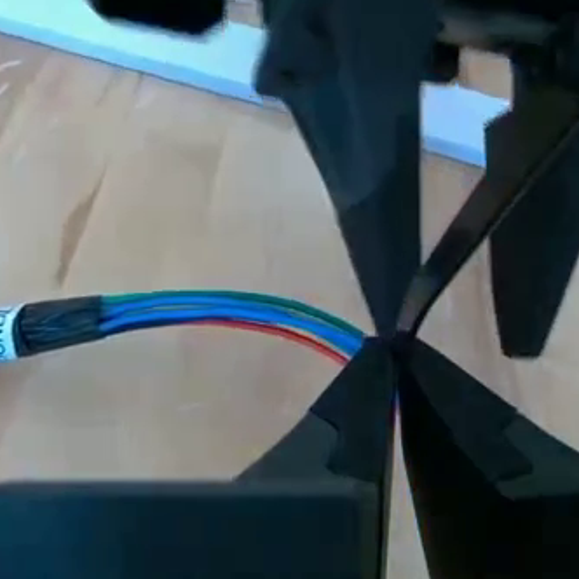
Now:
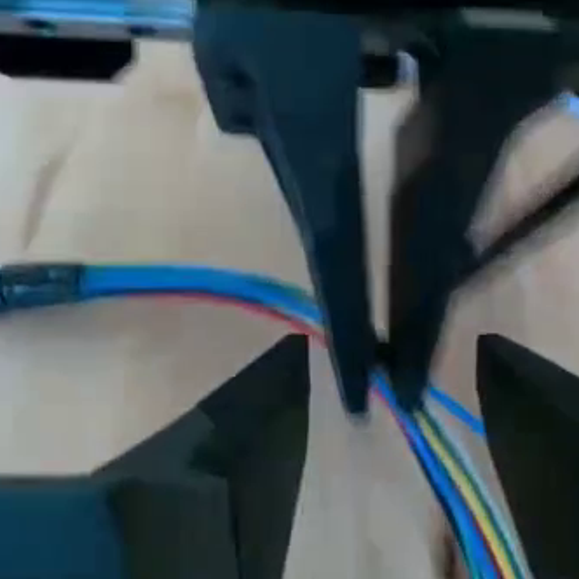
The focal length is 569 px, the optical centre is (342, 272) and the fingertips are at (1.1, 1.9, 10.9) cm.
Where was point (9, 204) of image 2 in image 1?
[40, 246]
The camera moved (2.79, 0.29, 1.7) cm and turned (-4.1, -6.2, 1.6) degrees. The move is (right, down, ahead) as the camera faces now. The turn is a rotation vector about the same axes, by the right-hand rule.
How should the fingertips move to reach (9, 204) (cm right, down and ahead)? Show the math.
Same point in image 1: (40, 246)
Lens distortion: small
With the camera's turn undone = (40, 246) rotated by (4.1, 6.2, -1.6) degrees = (112, 215)
Disparity in x = 112 - 9 = 103 px
Pixels from centre = 112 - 342 = -230 px
Depth = (focal length · move right - pixels from centre · move ahead) / disparity = (569 · 2.79 - (-230) · 1.7) / 103 = (1587.51 - (-391)) / 103 = 1978.51 / 103 = 19.2 cm
Right of the camera ≈ -11.4 cm
Down from the camera ≈ -2.3 cm
Offset = (right, down, depth) - fingertips = (-11.4, -2.3, 19.2) - (1.1, 1.9, 10.9) = (-12.5, -4.2, 8.3) cm
Would closing now pinch that exact spot? no
